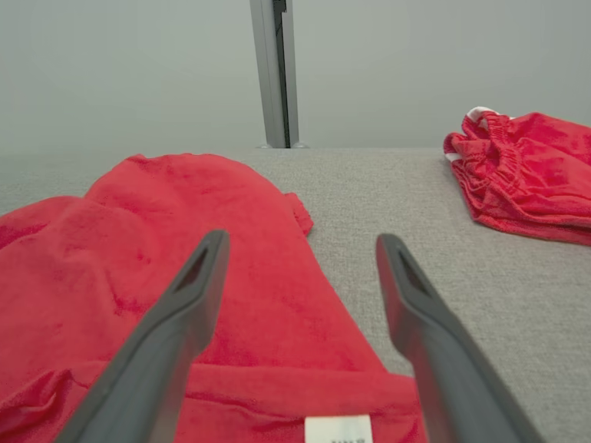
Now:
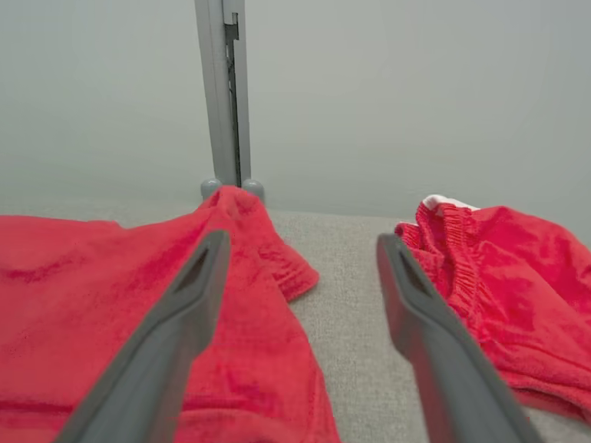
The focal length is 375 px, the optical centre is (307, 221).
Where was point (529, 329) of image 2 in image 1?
[565, 183]
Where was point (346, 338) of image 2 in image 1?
[414, 209]
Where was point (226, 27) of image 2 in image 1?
[274, 1]
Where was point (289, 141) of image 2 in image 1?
[333, 103]
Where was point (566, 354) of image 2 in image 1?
out of view
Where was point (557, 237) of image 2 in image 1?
[585, 135]
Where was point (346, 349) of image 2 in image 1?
[415, 215]
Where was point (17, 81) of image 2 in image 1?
[92, 66]
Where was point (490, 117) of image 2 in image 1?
[518, 65]
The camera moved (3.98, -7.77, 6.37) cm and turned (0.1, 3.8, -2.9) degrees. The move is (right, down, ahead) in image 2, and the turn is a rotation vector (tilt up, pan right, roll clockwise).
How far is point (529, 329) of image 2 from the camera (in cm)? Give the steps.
Match in image 1: (565, 183)
Lens distortion: small
Without the rotation = (565, 183) rotated by (-0.1, -3.8, 2.9) degrees = (531, 197)
Disparity in y = 197 - 329 = -132 px
Pixels from centre = 197 - 221 = -24 px
Depth = (focal length * move down - pixels from centre * move ahead) / disparity = (375 * (-7.77) - (-24) * 6.37) / (-132) = (-2913.75 - (-152.88)) / (-132) = -2760.87 / (-132) = 20.9 cm
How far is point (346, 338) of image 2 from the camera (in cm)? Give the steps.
Match in image 1: (414, 209)
Lens distortion: small
Without the rotation = (414, 209) rotated by (-0.1, -3.8, 2.9) degrees = (388, 215)
Disparity in y = 215 - 338 = -123 px
Pixels from centre = 215 - 221 = -6 px
Depth = (focal length * move down - pixels from centre * move ahead) / disparity = (375 * (-7.77) - (-6) * 6.37) / (-123) = (-2913.75 - (-38.22)) / (-123) = -2875.53 / (-123) = 23.4 cm
